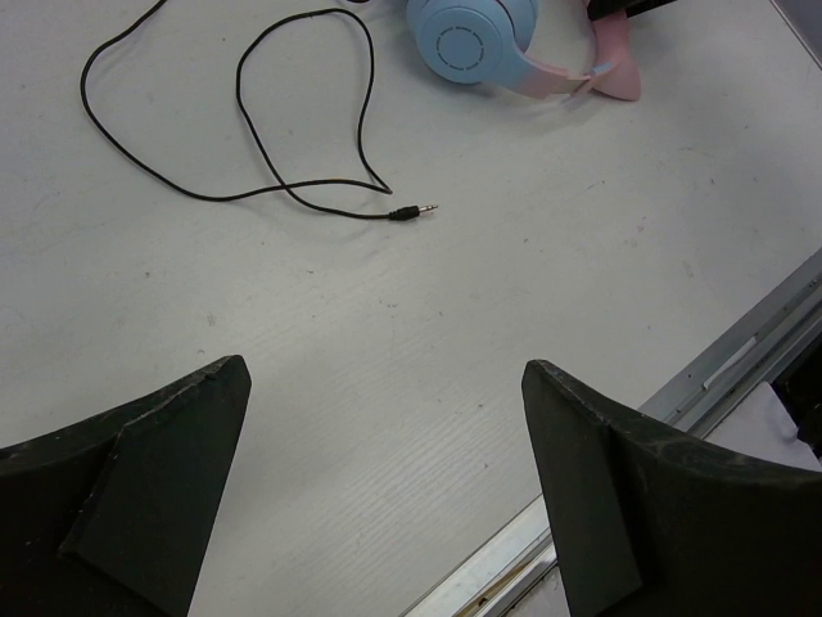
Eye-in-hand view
Input: Looking at the image, how far left or right of the fingertips is the ear cup @ (473,36) (metres)? Round it. Reply in plain English.
Output: In the left-right direction, the ear cup @ (473,36) is displaced from the claw by 0.05 metres to the right.
Input: Along the line the hand is pointing, how far ahead of the fingertips does the ear cup @ (473,36) lie (metres)? Round it. Reply in plain English.
Output: Measured along the approach axis, the fingertips are short of the ear cup @ (473,36) by 0.27 metres.
Input: What's the spacing between the jaw tips and the plug @ (414,212) (metres)? Round it. Reply in plain English.
Output: The separation between the fingertips and the plug @ (414,212) measures 0.21 metres.
